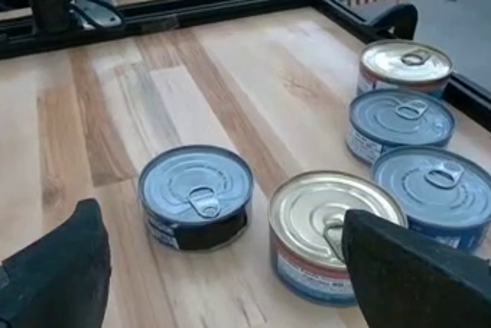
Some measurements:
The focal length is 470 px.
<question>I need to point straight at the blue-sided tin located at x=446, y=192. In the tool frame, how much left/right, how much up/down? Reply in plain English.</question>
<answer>Go 16.9 cm to the right and 9.0 cm down.</answer>
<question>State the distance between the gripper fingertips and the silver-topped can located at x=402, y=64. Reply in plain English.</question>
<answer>About 41.0 cm.</answer>
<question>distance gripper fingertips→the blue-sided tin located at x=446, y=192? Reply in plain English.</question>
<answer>27.4 cm, roughly.</answer>
